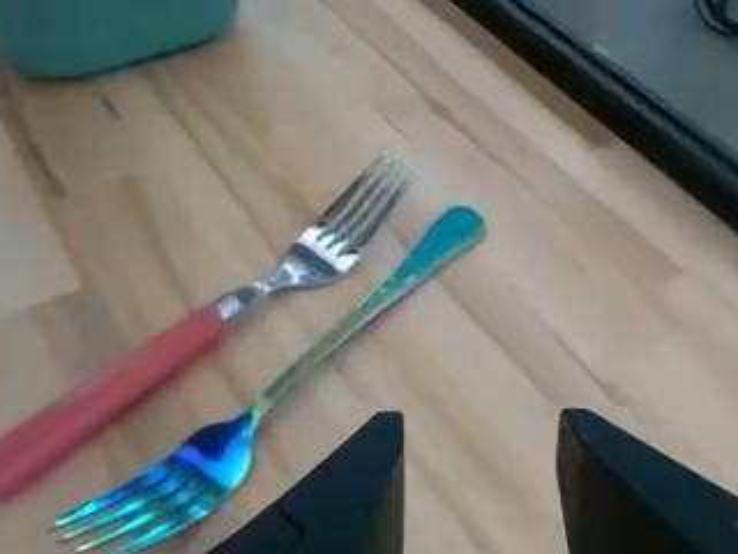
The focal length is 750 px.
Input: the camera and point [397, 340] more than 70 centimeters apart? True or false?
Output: false
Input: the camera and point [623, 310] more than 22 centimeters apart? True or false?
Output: true
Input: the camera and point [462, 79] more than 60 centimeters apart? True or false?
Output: false
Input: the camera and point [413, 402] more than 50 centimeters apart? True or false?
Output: false
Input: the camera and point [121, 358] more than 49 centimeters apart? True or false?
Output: false
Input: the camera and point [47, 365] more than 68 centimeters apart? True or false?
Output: false
